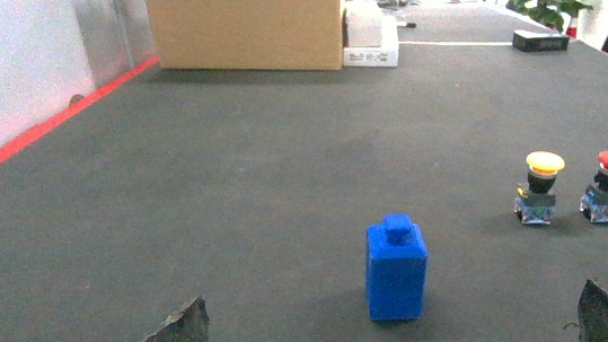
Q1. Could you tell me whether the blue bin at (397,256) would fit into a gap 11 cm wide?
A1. yes

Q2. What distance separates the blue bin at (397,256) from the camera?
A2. That's 14 in.

